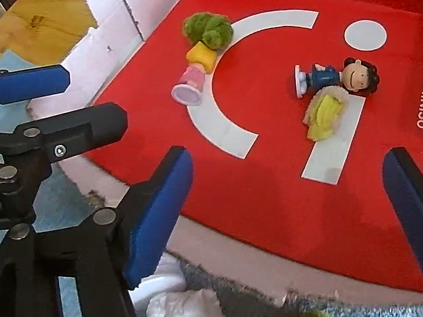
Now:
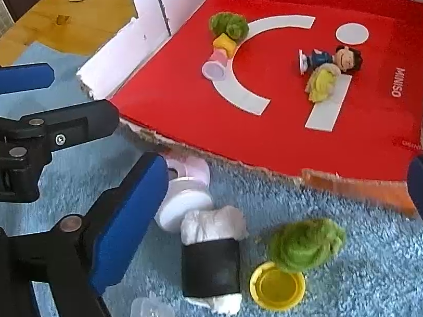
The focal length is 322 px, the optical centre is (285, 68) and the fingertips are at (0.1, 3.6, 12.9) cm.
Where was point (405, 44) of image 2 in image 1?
out of view
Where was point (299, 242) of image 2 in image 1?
out of view
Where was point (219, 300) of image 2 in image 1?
out of view
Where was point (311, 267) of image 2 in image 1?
out of view
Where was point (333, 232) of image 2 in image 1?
out of view
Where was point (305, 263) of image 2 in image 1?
out of view
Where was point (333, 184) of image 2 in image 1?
[330, 299]
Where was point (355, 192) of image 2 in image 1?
[359, 297]
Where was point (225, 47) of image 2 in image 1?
[201, 60]
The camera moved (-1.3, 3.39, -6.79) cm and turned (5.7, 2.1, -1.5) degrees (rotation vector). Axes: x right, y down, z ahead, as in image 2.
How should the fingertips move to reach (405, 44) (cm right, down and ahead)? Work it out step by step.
In image 1: out of view, so can't triangulate
Estimated depth ≈ 29.1 cm
Right of the camera ≈ 11.4 cm
Down from the camera ≈ -2.3 cm
From the fingertips = (right, down, depth) - fingertips = (11.4, -2.3, 29.1) - (0.1, 3.6, 12.9) = (11.3, -5.9, 16.2) cm
Is that point where the fingertips would close? no
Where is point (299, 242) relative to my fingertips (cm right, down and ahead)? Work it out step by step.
In image 1: out of view, so can't triangulate
Estimated depth ≈ 14.4 cm
Right of the camera ≈ 0.7 cm
Down from the camera ≈ 8.8 cm
From the fingertips = (right, down, depth) - fingertips = (0.7, 8.8, 14.4) - (0.1, 3.6, 12.9) = (0.6, 5.2, 1.5) cm
Is that point where the fingertips would close? no
